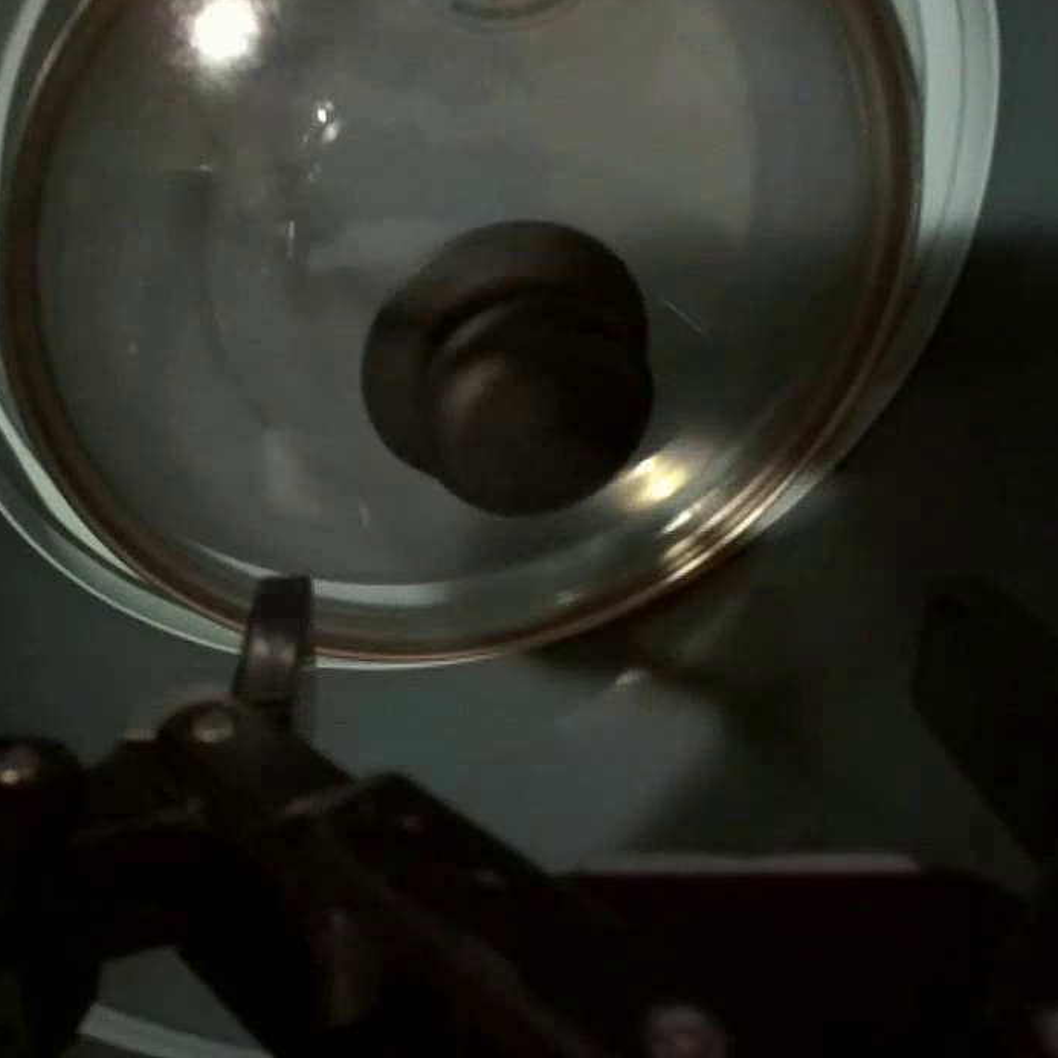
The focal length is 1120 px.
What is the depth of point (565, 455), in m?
0.191
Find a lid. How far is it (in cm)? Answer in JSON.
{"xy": [486, 434], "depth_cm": 18.8}
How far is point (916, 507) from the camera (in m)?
0.251
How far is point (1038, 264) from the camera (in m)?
0.226
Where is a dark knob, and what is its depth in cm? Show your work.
Location: (506, 376)
Edges: (490, 226), (520, 513)
Span in pixels = sqrt((520 - 490)**2 + (513 - 226)**2) = 289 px
Real span ~ 5.2 cm
Depth = focal length * real span / span in pixels = 1120 * 5.2 / 289 = 20.2 cm
